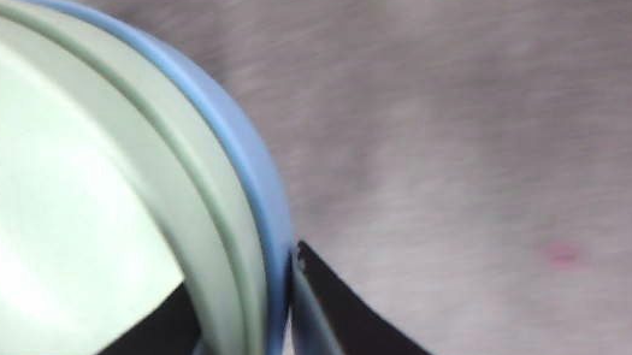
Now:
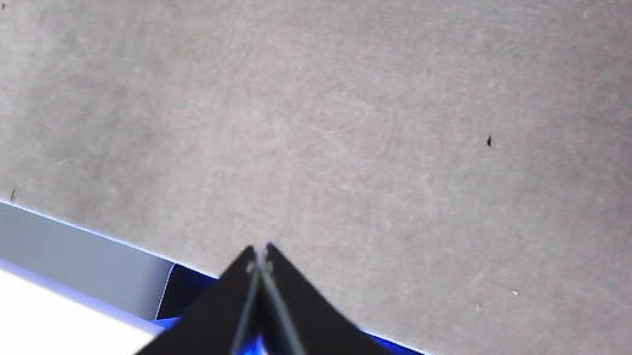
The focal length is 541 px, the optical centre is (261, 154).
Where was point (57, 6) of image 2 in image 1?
out of view
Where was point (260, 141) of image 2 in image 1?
out of view
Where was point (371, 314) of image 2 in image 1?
out of view
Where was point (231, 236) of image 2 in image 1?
out of view
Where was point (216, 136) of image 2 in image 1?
out of view
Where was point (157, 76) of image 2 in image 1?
out of view
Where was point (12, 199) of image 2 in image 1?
out of view
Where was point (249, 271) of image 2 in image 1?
on the gripper
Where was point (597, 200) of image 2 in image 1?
out of view
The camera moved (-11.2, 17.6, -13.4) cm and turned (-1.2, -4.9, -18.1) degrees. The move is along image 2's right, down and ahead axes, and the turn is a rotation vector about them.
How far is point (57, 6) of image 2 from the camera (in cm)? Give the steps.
In image 1: out of view, so can't triangulate
Estimated depth ≈ 43.9 cm
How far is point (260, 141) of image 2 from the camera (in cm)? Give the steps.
In image 1: out of view, so can't triangulate
Estimated depth ≈ 36.9 cm
